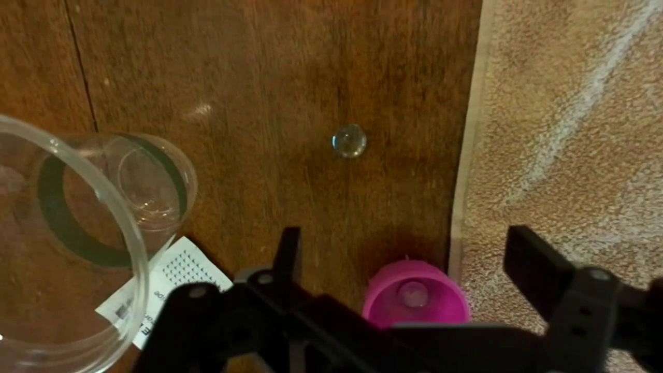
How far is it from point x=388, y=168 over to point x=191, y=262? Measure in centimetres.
Roughly 13.4 centimetres in a straight line.
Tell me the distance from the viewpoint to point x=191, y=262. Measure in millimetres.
I'd say 235 millimetres.
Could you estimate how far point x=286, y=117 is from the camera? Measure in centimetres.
That's 21.3 centimetres.
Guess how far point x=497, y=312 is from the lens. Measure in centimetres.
Close to 24.2 centimetres.
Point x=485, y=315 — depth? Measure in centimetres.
24.4 centimetres from the camera.
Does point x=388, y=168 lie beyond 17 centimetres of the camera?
yep
